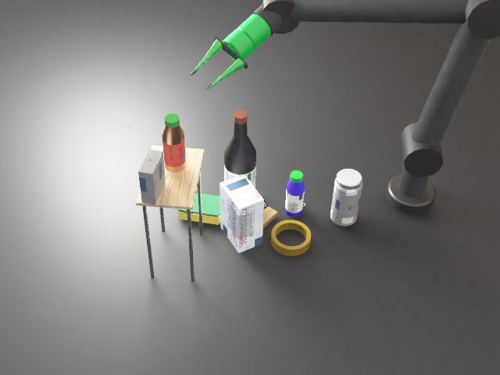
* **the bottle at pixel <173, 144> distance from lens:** 1.54 m.
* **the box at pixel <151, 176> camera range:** 1.47 m.
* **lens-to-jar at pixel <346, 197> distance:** 1.77 m.
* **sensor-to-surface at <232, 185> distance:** 1.73 m.
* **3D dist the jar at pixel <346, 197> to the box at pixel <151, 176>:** 0.52 m.
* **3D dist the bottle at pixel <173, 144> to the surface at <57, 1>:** 1.28 m.
